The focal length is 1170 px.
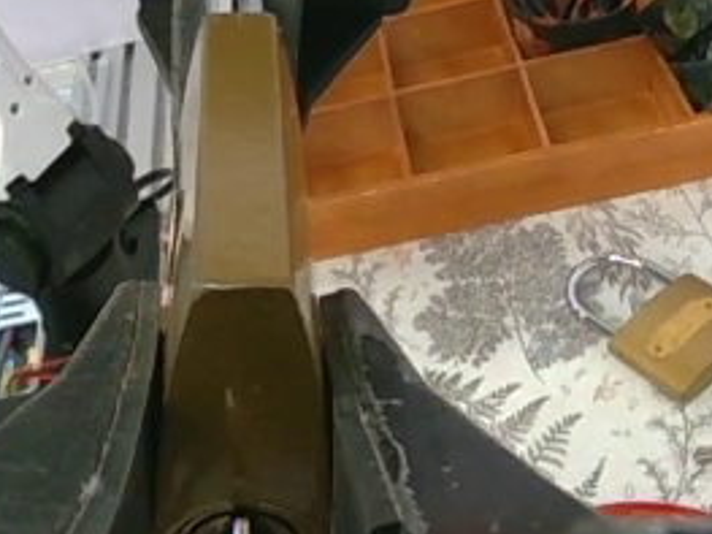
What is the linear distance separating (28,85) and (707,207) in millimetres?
401

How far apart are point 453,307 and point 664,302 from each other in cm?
11.9

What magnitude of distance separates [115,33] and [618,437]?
0.541 metres

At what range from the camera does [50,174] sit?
2.072 feet

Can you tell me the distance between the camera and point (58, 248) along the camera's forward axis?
0.639m

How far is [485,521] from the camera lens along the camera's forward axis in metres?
0.078

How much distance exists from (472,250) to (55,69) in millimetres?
417

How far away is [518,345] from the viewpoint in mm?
670

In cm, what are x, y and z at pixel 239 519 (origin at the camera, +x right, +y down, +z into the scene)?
(-1.1, 2.3, 11.1)

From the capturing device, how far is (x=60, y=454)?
8.9 cm

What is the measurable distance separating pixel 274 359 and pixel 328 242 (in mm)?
624

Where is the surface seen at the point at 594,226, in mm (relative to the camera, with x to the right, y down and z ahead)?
(141, -26, 720)

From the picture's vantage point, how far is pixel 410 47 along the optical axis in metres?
0.812

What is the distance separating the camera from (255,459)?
0.109 m

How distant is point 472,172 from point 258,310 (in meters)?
0.599

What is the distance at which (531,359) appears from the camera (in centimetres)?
66.3

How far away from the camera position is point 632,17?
0.735 meters

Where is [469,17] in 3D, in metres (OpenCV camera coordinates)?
(0.077, -0.173, 0.807)
